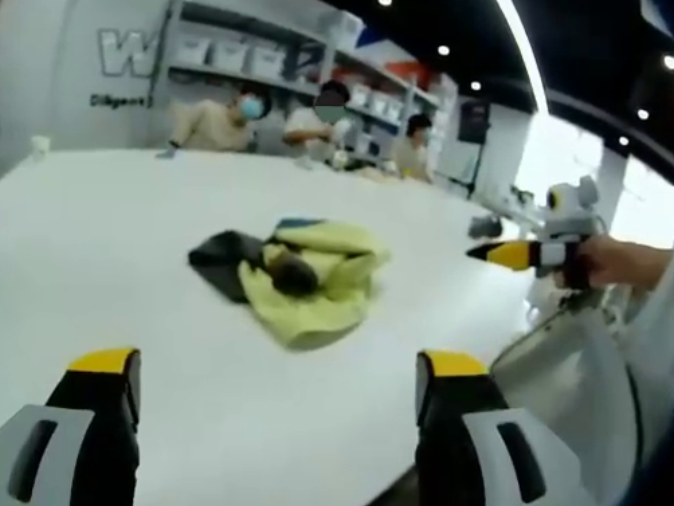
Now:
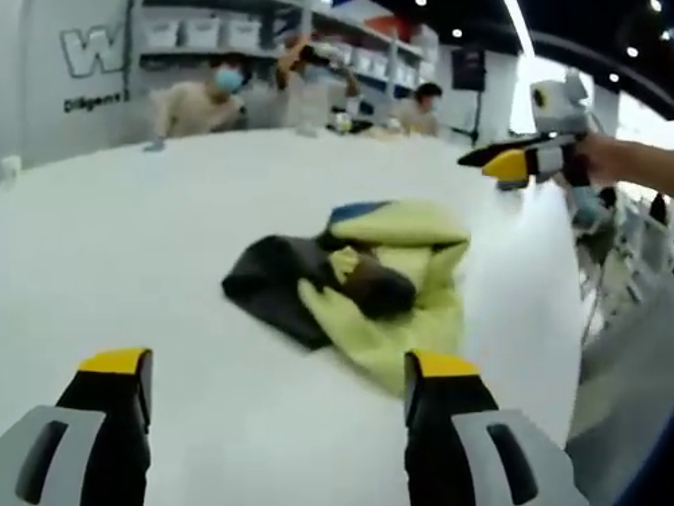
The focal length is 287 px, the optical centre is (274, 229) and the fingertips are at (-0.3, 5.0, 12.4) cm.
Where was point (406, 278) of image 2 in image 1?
[311, 269]
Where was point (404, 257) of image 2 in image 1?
[320, 257]
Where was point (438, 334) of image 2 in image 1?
[334, 315]
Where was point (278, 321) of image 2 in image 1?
[218, 282]
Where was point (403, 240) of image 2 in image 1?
[324, 247]
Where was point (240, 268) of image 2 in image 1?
[205, 249]
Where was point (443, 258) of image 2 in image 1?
[352, 264]
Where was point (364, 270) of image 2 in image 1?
[283, 258]
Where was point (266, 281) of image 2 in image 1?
[219, 259]
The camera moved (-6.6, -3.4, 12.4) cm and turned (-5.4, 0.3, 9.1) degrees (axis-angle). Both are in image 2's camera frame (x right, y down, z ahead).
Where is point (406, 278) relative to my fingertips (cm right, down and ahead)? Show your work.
In image 1: (311, 269)
Lens distortion: too large to triangulate
Estimated depth ≈ 22.3 cm
Right of the camera ≈ 11.2 cm
Down from the camera ≈ 4.2 cm
Offset = (right, down, depth) − fingertips = (11.2, 4.2, 22.3) − (-0.3, 5.0, 12.4) = (11.5, -0.8, 9.9) cm
If I closed now, would that point be between the fingertips? no
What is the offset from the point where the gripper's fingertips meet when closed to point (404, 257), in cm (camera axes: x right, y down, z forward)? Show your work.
In image 1: (320, 257)
Lens distortion: too large to triangulate
Estimated depth ≈ 26.0 cm
Right of the camera ≈ 12.8 cm
Down from the camera ≈ 2.7 cm
Offset = (right, down, depth) − fingertips = (12.8, 2.7, 26.0) − (-0.3, 5.0, 12.4) = (13.1, -2.3, 13.6) cm
If I closed now, would that point be between the fingertips? no
